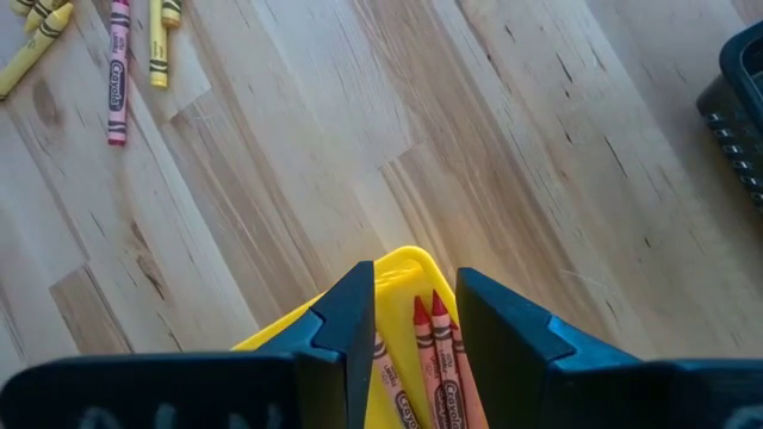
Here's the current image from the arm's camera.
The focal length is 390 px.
Input: How far left or right of the fingertips is the dark basket at pixel (745, 100)? In metres, please. Roughly is fine. Tell me briefly.
Output: For the dark basket at pixel (745, 100): 0.09 m to the right.
Input: Teleop question: on the wrist feed, do I drive up or down to aim at the dark basket at pixel (745, 100)? Tell me briefly.
Output: It's up.
Input: Compute the distance along the gripper's forward axis from the finger tips to the dark basket at pixel (745, 100). In metres, please. Roughly is fine. Tell me briefly.
Output: 0.02 m forward.
